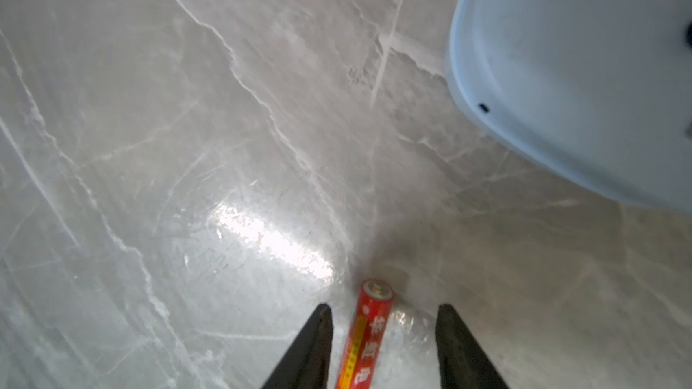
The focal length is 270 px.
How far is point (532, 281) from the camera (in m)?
0.109
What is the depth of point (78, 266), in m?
0.119
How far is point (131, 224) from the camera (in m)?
0.116
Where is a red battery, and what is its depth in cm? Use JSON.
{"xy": [374, 304], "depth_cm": 10.0}
